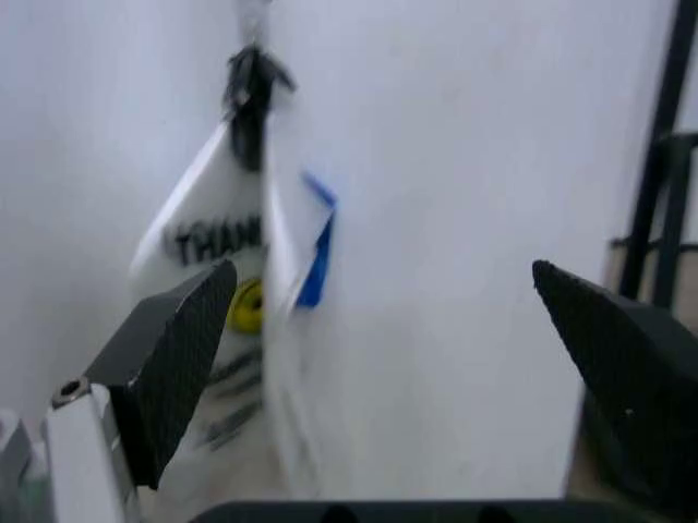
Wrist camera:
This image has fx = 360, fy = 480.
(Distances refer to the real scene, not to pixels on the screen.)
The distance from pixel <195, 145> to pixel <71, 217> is 20.3 cm.
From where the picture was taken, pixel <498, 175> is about 45.1 cm away.
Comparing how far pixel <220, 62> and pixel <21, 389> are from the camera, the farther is pixel <21, 389>.
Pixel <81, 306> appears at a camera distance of 51.8 cm.
